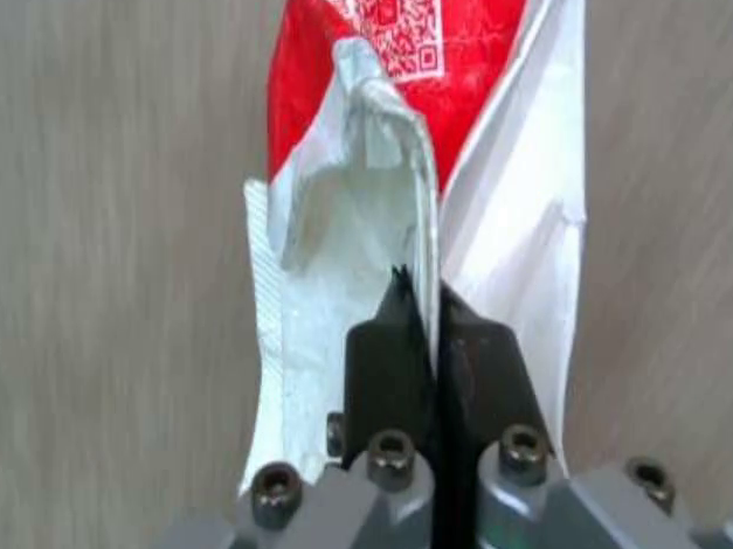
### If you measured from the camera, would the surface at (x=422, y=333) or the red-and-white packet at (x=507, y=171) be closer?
surface at (x=422, y=333)

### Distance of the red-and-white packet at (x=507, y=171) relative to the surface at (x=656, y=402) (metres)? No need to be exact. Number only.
0.08

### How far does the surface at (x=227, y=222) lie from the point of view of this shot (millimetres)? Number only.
206

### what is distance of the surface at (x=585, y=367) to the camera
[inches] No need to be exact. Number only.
8

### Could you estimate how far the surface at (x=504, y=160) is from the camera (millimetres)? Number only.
160

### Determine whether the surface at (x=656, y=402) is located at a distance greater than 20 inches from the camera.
No.

